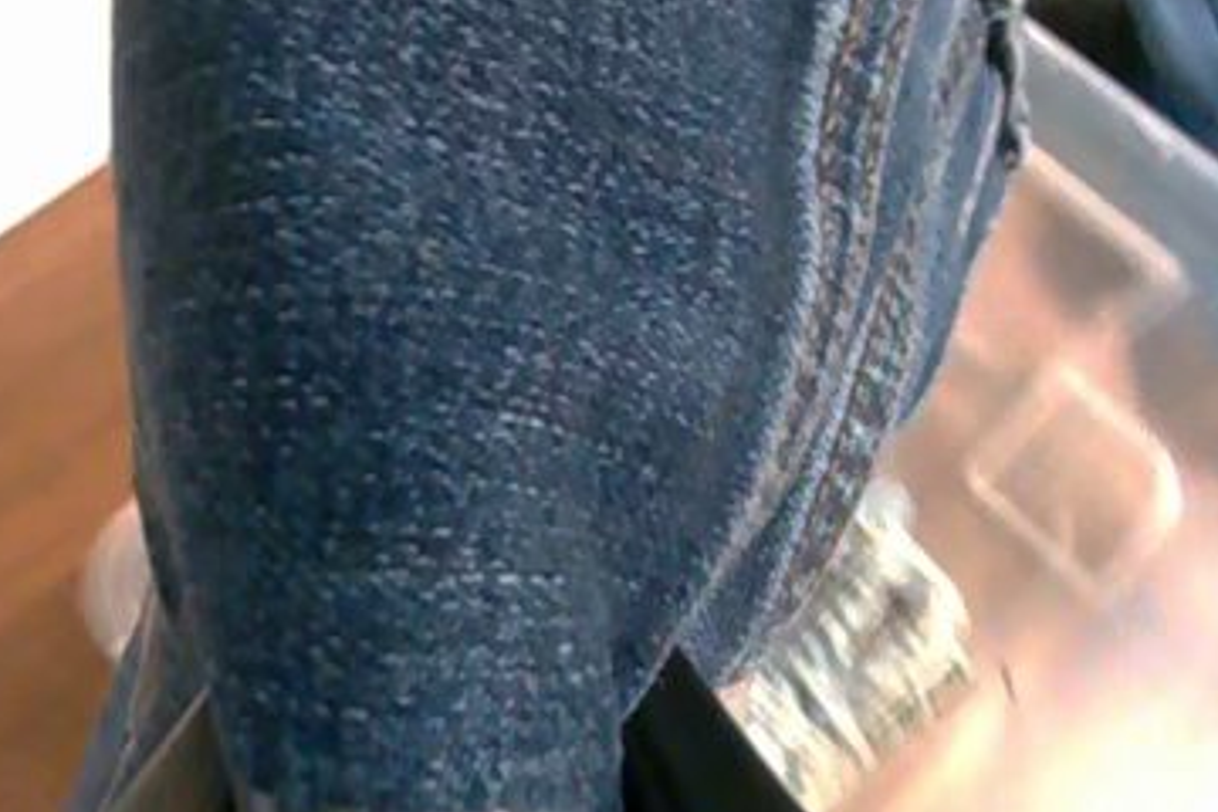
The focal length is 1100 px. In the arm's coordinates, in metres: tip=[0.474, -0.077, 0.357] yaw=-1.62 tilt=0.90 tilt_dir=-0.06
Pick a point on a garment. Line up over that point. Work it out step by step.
Garment: at (573, 116)
Spot straight below the gripper: (453, 662)
Offset right in the picture: about 0.007 m
Offset up in the picture: about 0.034 m
Picture right, in the arm's axes = (cos(yaw), sin(yaw)) = (cos(-1.62), sin(-1.62)) = (-0.049, -0.999)
Picture up, in the arm's axes = (-sin(yaw), cos(yaw)) = (0.999, -0.049)
Move = offset right * picture right + offset up * picture up = 0.007 * (-0.049, -0.999) + 0.034 * (0.999, -0.049) = (0.034, -0.009) m
New position = tip + move = (0.474, -0.077) + (0.034, -0.009) = (0.508, -0.086) m
Length of the move = sqrt(0.034^2 + (-0.009)^2) = 0.035 m
Lined up to begin with (within 0.02 m)? 0.035 >= 0.02, so no
